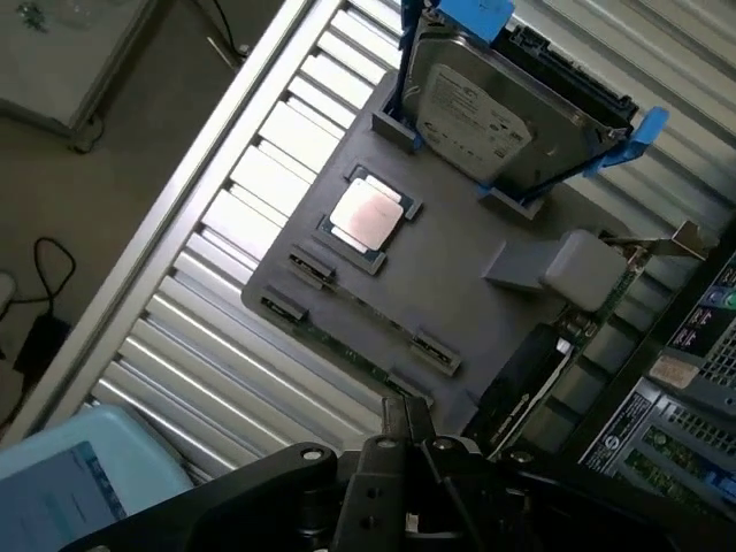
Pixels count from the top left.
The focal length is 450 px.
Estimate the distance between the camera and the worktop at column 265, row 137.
~34.1 cm
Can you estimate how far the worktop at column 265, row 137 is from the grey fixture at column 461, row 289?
~18.6 cm
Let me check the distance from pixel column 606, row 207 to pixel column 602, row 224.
~1.7 cm
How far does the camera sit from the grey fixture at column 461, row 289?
~33.5 cm
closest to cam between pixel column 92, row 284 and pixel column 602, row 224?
pixel column 602, row 224
